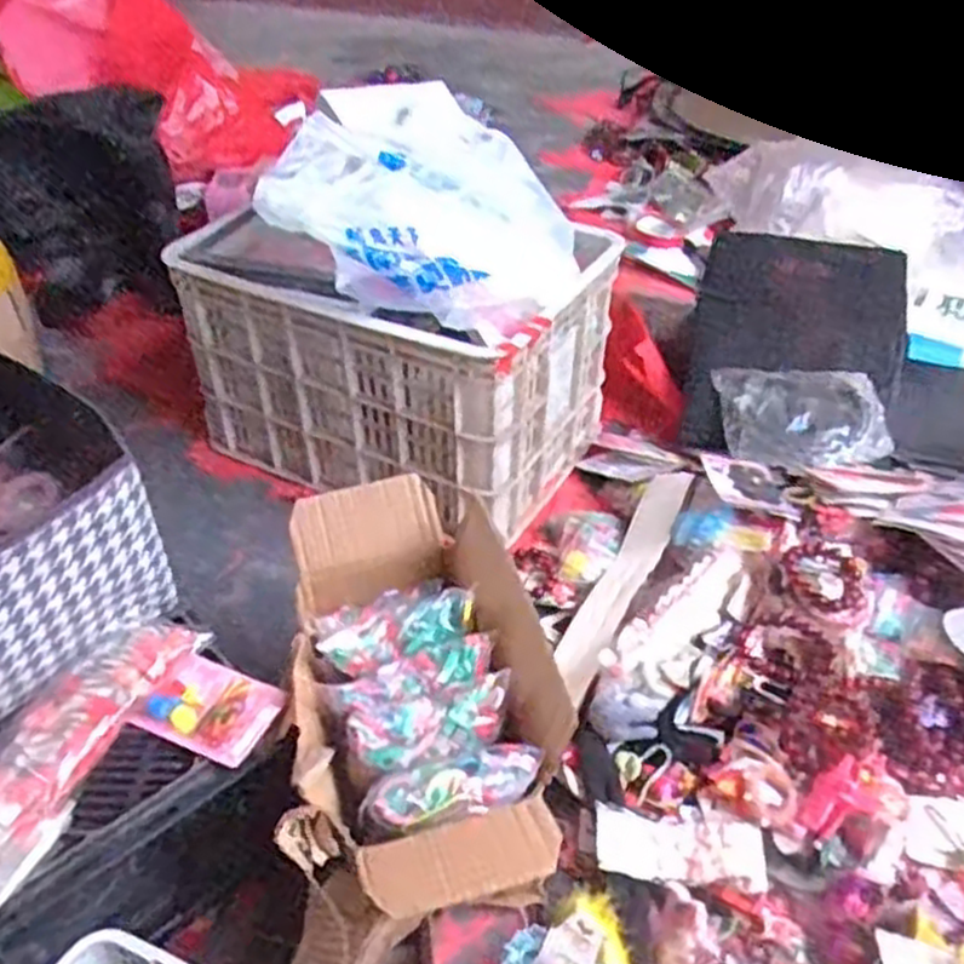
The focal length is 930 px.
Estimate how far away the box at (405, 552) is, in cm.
78.5
